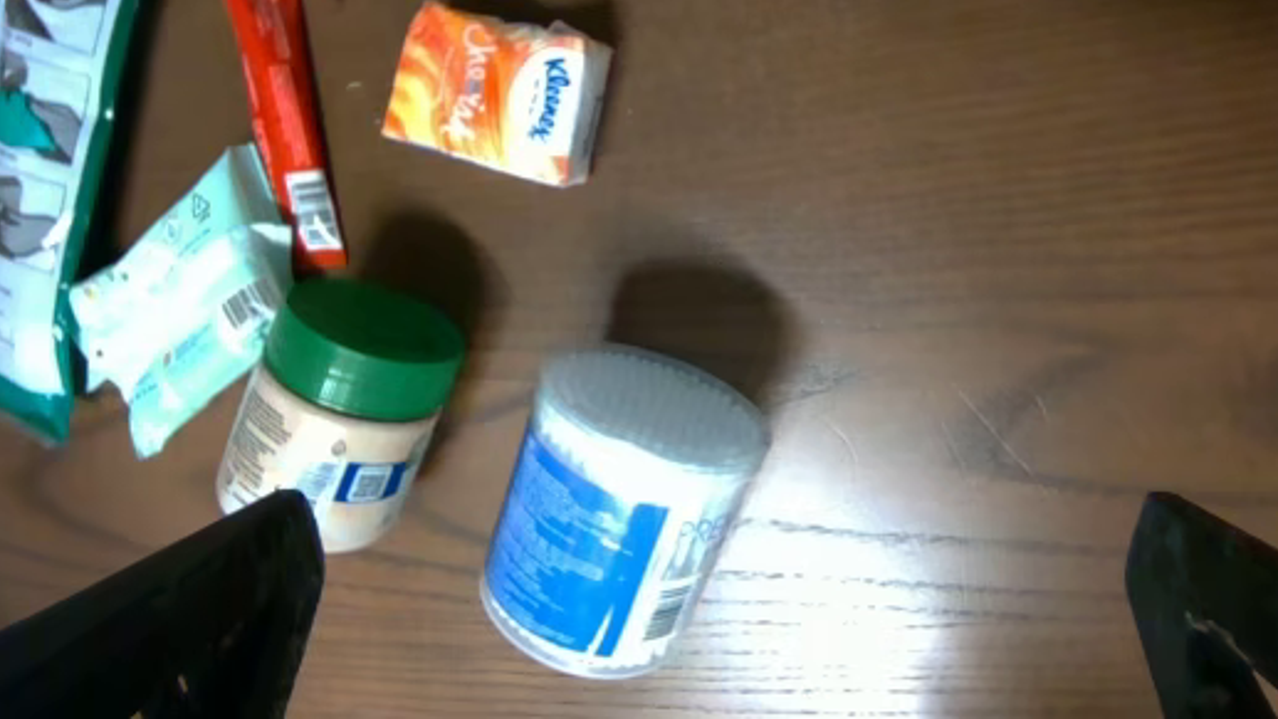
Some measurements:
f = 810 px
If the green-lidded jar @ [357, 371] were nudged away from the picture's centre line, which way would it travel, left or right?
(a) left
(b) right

a

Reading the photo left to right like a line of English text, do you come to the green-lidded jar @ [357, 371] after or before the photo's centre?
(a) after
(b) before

b

